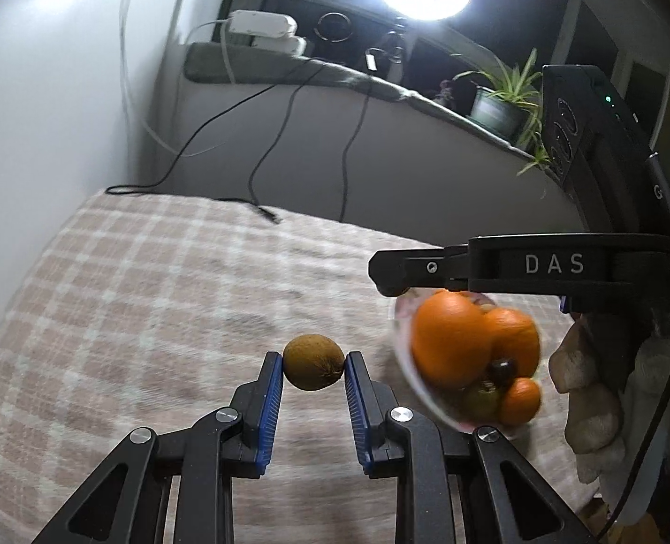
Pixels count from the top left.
Need the farther of the checked cloth at x=131, y=302 and the small brown fruit at x=314, y=362 from the camera. Answer: checked cloth
How far off is the surface at x=369, y=314 from whoever took this picture? (Unit: centimetres) Answer: 25.9
Can you tell how much farther the camera is from the surface at x=330, y=116 than from the surface at x=329, y=487? (Unit: centimetres) Answer: 36.3
Find the difference in distance from the camera, the surface at x=465, y=128 versus the surface at x=499, y=333. (Unit: centimetres) Answer: 34.2
What's the length of the vector from the small brown fruit at x=314, y=362 to the surface at x=369, y=314? (Unit: centimetres) Answer: 15.3
